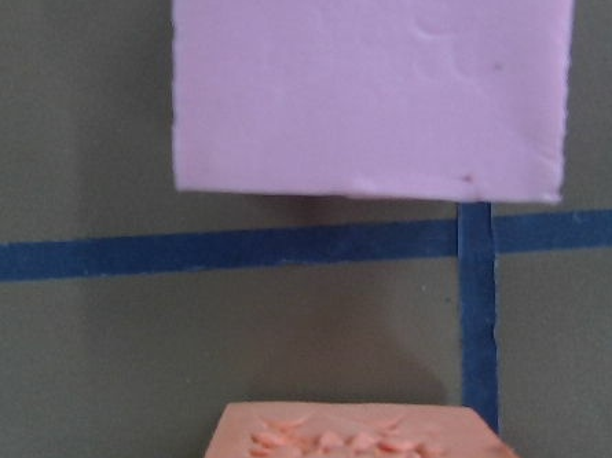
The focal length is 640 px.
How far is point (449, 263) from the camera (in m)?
0.164
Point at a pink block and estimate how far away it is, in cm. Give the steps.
Position in the image: (373, 39)
Opposite edges: (175, 44), (568, 44)
Apparent span = 568 - 175 = 393 px
True span: about 6.1 cm
Distance = focal length * true span / apparent span = 640 * 6.1 / 393 = 9.9 cm
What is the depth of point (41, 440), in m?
0.166
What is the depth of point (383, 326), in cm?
16.5
